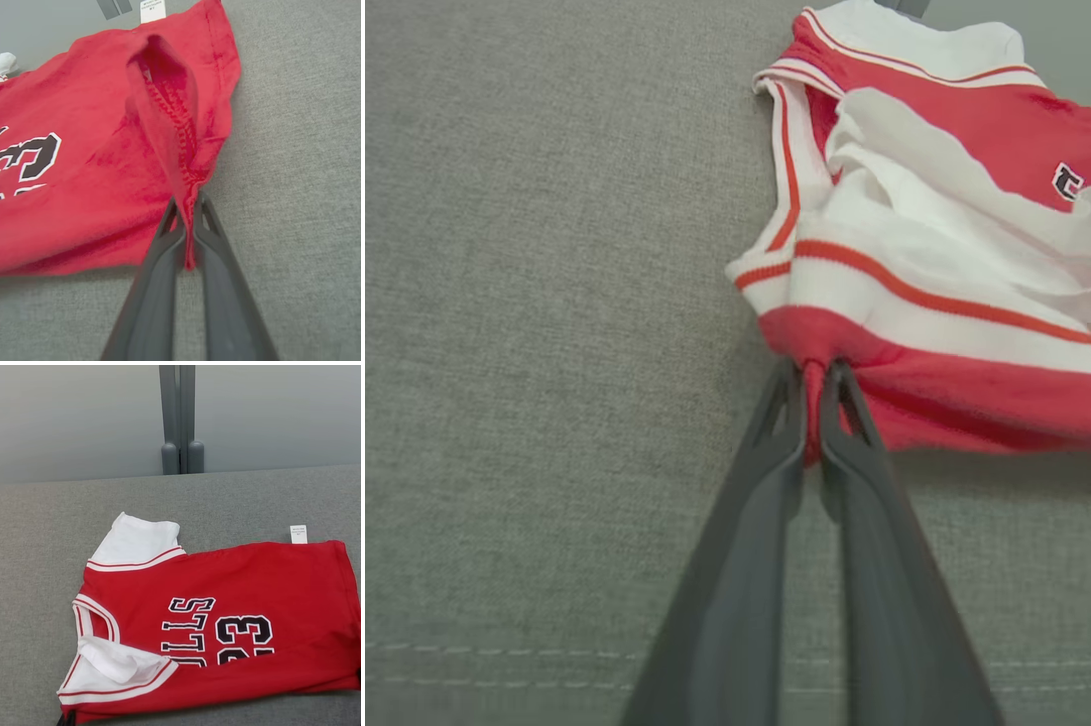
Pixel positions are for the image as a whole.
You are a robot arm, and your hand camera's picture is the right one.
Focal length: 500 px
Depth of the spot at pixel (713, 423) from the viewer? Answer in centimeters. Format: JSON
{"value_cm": 14.2}

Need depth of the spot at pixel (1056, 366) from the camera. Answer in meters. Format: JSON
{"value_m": 0.131}

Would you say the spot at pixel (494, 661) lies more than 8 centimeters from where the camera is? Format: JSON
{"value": true}

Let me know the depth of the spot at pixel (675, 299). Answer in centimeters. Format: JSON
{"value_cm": 15.6}

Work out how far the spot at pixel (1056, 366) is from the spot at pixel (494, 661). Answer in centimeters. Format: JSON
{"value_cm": 15.9}

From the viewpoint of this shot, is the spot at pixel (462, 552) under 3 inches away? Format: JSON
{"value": false}

